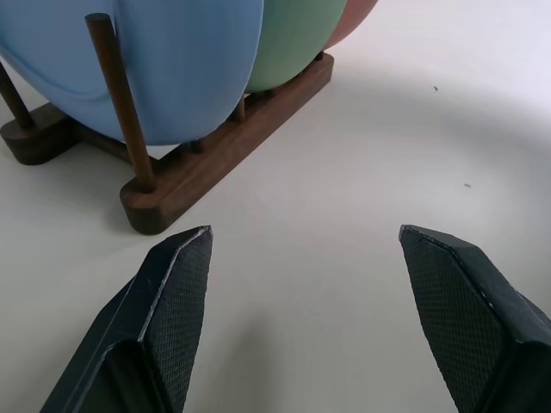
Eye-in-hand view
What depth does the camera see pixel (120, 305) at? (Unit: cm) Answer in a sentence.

Pixel (120, 305) has a depth from the camera of 6 centimeters.

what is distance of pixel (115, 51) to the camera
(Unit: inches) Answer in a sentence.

The camera sees pixel (115, 51) at a depth of 5 inches.

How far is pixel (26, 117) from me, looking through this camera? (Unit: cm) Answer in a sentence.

The range from the camera to pixel (26, 117) is 19 centimeters.

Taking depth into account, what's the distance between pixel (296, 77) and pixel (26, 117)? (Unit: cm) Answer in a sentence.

The 3D distance between pixel (296, 77) and pixel (26, 117) comes to 18 centimeters.

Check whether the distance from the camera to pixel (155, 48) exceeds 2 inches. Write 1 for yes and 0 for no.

1

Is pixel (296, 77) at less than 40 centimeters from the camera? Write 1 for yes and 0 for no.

1

